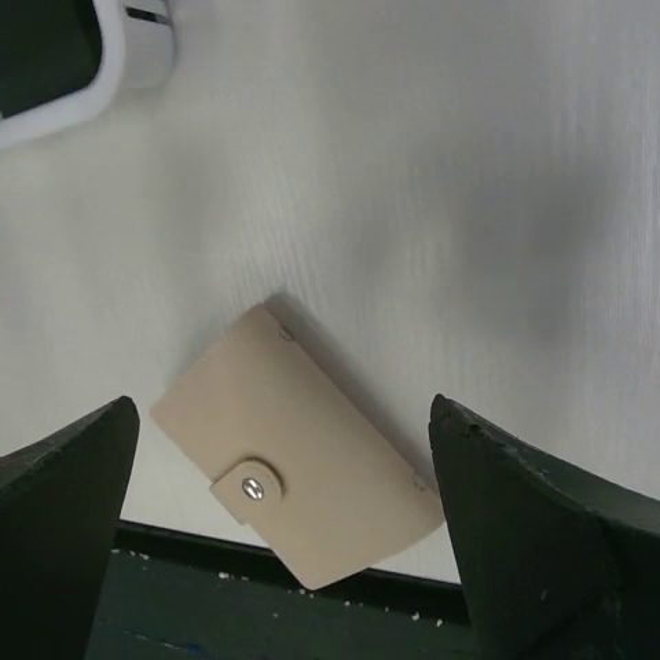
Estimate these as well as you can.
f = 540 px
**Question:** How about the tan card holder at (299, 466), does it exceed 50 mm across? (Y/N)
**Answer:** Y.

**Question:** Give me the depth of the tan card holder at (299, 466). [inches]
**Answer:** 8.1 in.

